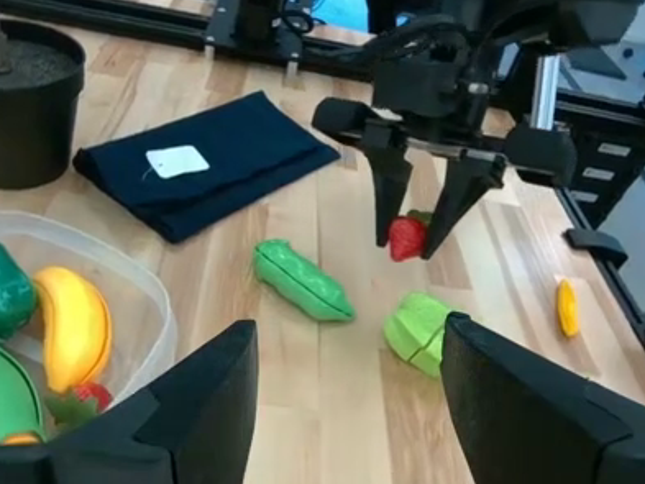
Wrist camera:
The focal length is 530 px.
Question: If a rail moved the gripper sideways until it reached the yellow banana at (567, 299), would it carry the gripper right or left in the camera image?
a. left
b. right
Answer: b. right

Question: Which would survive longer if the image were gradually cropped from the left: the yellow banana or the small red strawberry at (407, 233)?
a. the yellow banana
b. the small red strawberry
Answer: a. the yellow banana

